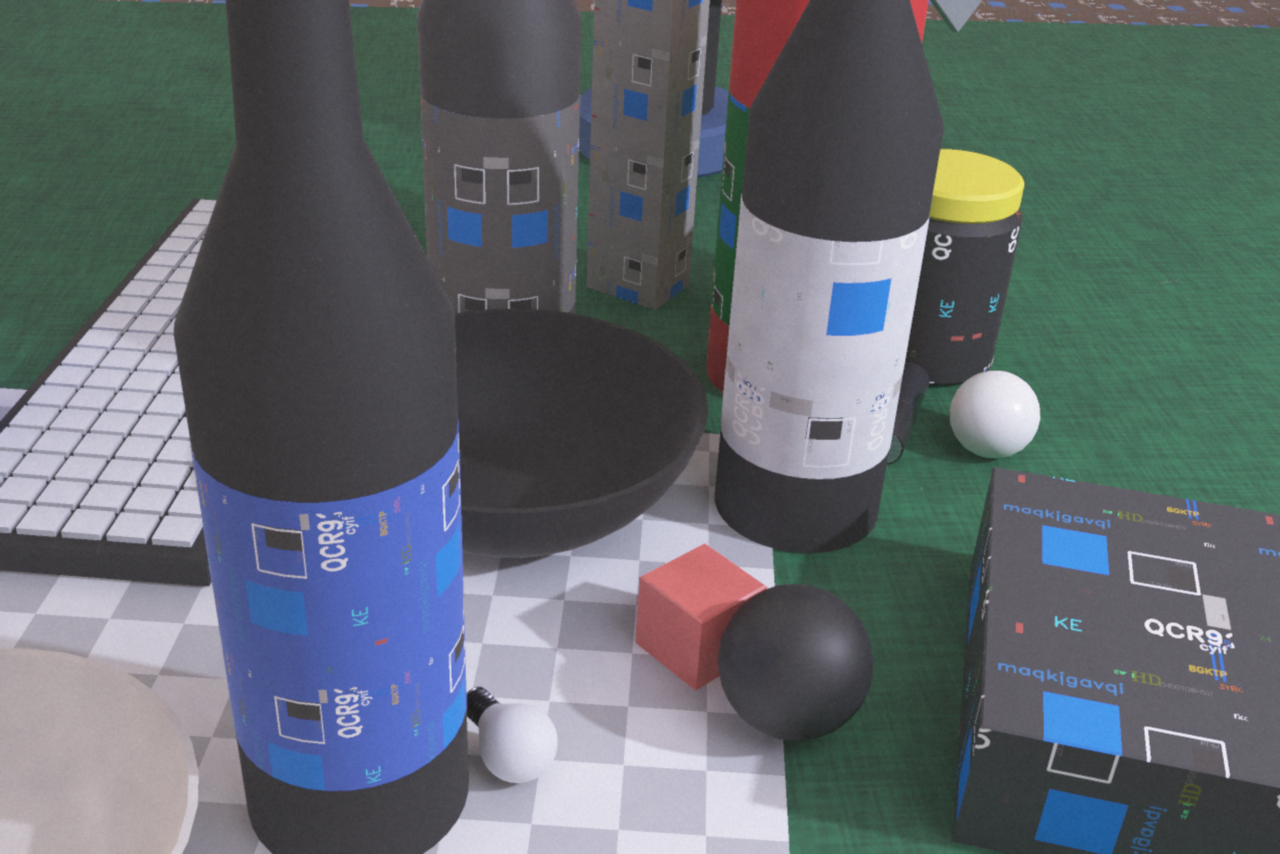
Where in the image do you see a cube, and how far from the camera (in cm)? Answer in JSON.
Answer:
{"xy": [691, 611], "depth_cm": 51.5}

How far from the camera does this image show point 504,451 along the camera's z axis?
0.656 metres

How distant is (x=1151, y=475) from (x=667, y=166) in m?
0.299

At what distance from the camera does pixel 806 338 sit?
550 millimetres

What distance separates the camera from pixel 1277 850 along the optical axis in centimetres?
44.0

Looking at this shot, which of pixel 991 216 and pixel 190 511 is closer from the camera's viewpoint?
pixel 190 511

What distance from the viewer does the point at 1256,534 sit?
0.540 metres

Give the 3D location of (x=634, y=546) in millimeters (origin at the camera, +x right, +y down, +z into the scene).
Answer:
(-2, 53, 604)

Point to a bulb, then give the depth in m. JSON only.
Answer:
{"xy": [512, 736], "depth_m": 0.471}

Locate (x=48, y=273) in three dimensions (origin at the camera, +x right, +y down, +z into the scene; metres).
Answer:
(-0.345, -0.090, 0.801)

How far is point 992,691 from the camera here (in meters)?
0.457

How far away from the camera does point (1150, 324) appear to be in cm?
81.0

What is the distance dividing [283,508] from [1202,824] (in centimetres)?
30.6

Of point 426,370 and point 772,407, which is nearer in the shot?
point 426,370

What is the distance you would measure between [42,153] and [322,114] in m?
0.712

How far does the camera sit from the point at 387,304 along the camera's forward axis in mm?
355

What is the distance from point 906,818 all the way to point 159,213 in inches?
24.68

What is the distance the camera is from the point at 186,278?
764 mm

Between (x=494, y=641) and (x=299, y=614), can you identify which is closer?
(x=299, y=614)
